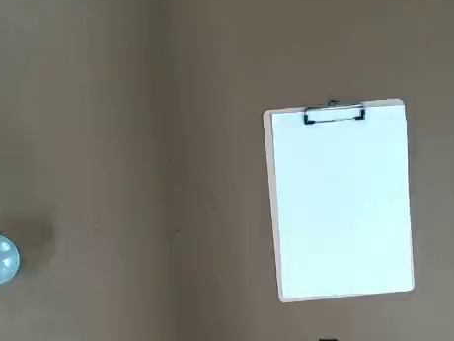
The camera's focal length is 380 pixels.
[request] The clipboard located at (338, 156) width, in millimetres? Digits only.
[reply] 222
